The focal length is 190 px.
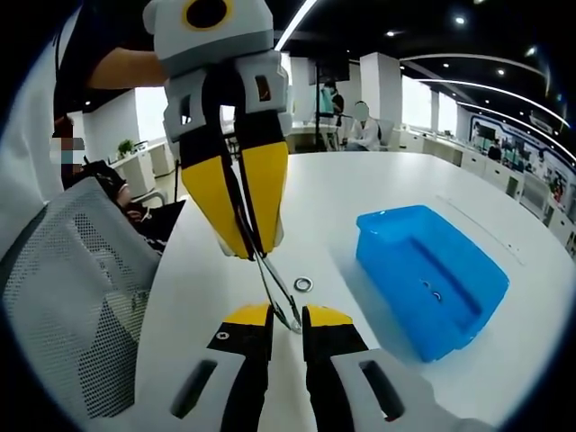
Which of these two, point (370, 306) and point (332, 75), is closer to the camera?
point (370, 306)

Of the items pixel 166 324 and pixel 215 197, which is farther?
pixel 166 324

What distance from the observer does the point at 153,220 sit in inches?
27.68

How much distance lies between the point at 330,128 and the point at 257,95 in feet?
7.496

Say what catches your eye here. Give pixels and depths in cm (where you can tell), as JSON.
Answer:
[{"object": "tweezers", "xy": [271, 282]}, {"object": "counter", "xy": [360, 184], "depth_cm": 41.3}]

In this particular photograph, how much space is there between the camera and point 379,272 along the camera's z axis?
0.554ft

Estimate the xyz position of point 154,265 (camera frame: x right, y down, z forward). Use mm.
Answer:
(-187, 63, 210)

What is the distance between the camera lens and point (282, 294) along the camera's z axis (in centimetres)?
17.6

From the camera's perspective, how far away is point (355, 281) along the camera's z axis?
0.609ft

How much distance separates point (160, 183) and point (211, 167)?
384.7cm

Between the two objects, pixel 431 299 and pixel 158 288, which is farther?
pixel 158 288

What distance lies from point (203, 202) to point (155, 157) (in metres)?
4.235

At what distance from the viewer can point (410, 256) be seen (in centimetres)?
20.5

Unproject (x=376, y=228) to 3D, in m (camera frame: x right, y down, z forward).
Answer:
(0.100, 0.009, 0.203)

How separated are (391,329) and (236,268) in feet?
0.575

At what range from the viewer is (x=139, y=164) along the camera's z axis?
228.4 cm

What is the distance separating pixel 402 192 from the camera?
14.80 inches

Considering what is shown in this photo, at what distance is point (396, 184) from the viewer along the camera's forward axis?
418mm
